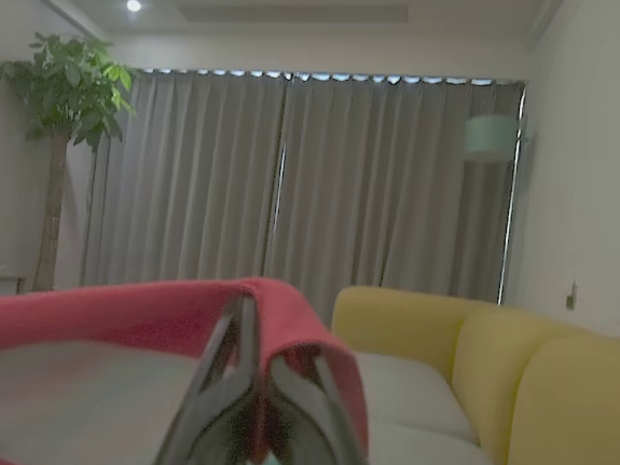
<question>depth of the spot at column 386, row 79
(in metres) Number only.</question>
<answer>3.665</answer>
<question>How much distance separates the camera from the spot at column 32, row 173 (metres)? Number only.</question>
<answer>3.235</answer>
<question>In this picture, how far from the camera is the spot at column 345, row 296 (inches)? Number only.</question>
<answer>111.2</answer>
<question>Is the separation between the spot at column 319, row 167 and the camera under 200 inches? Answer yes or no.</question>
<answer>yes</answer>
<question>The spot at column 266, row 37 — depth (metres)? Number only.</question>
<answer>3.797</answer>
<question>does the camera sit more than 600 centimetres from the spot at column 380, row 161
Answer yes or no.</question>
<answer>no</answer>
